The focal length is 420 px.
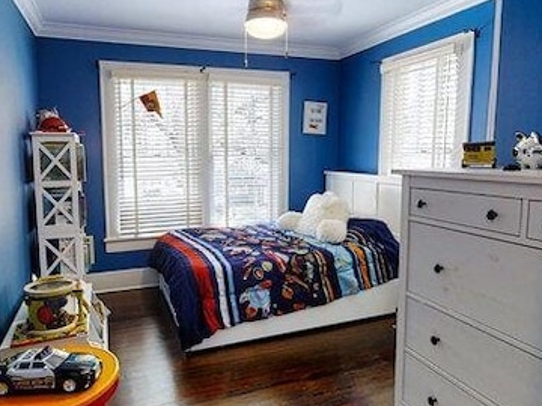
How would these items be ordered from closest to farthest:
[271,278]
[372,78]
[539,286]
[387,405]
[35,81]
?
1. [539,286]
2. [387,405]
3. [271,278]
4. [35,81]
5. [372,78]

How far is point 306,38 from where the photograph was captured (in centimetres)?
435

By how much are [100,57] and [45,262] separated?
2.06 m

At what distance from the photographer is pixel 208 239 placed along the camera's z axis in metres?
3.71

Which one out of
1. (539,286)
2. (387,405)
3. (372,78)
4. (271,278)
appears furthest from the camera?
(372,78)

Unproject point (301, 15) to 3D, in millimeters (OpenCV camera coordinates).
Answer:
(264, -1644, 3606)

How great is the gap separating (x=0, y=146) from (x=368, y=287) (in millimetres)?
2699

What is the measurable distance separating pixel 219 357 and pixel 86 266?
139 cm

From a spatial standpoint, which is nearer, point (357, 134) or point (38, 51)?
point (38, 51)

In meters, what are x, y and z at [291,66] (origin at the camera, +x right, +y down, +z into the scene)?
(0.22, -1.55, 4.69)

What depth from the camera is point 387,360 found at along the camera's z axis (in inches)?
111

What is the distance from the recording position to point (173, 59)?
422 centimetres

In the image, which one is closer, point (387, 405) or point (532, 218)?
point (532, 218)

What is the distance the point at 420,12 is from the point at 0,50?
3.14 metres

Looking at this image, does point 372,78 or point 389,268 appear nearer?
point 389,268

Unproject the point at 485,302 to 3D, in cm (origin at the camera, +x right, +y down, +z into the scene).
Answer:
(67, 31, 132)

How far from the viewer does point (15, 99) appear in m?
2.80

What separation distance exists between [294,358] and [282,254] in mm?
735

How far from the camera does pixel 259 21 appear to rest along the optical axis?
268cm

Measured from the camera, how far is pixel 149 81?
4.16 metres

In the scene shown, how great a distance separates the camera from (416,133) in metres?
3.73

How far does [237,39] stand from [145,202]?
1949 millimetres

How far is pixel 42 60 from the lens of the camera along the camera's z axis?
3.80 metres
